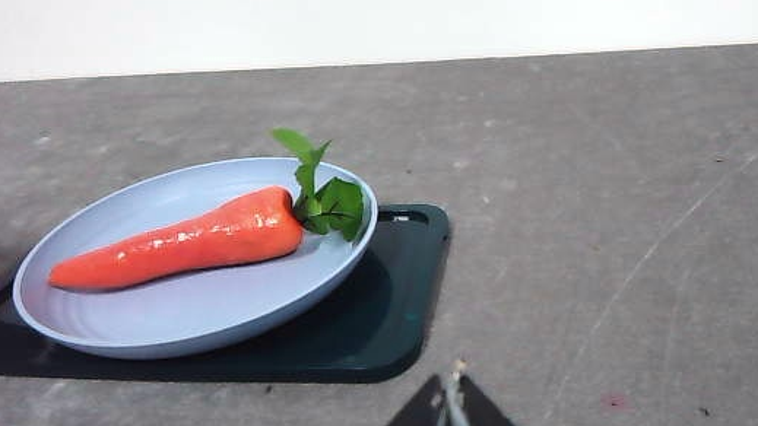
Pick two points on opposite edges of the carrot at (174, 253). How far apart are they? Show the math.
True size ≈ 12.8 cm
Edges: (72, 288), (294, 214)
Size in pixels = √((294 - 72)² + (288 - 214)²) = 234 px
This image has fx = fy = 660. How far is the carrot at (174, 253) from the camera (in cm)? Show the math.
Depth = focal length × true size / size in pixels = 660 × 12.8 / 234 = 36.1 cm
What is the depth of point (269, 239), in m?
0.377
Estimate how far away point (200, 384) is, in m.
0.325
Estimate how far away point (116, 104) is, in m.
0.720
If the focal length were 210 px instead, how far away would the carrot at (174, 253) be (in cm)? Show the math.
Depth = focal length × true size / size in pixels = 210 × 12.8 / 234 = 11.5 cm
